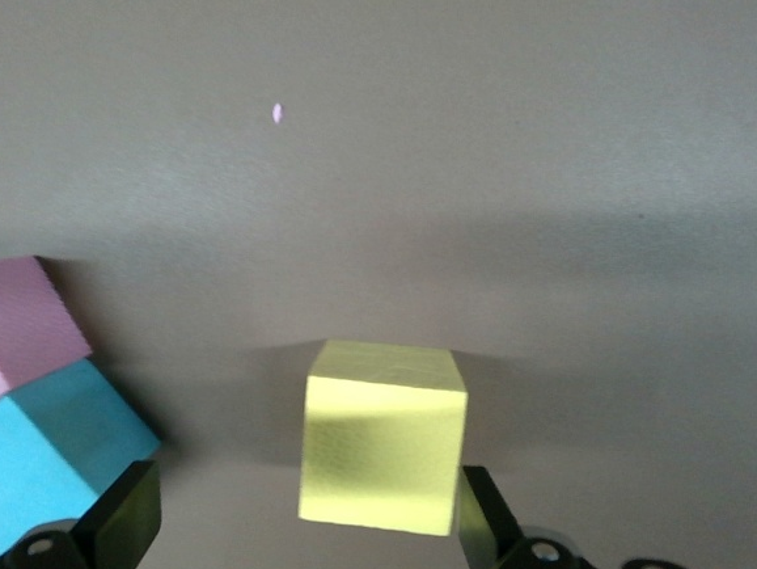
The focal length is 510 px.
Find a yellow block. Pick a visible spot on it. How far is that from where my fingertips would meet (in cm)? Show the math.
Where the fingertips would meet: at (310, 491), depth: about 16.4 cm
Yellow block: at (385, 405), depth: about 19.0 cm
Ahead = object depth - fingertip depth = 19.0 - 16.4 = 2.6 cm
Right of the fingertips: about 2.7 cm
Down from the fingertips: about -2.2 cm
Distance = sqrt(ahead^2 + right^2 + down^2) = sqrt(2.6^2 + 2.7^2 + (-2.2)^2) = 4.3 cm
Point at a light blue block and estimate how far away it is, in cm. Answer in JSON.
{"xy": [51, 445], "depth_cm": 21.3}
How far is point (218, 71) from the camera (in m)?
0.239
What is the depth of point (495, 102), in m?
0.229
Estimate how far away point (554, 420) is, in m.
0.250
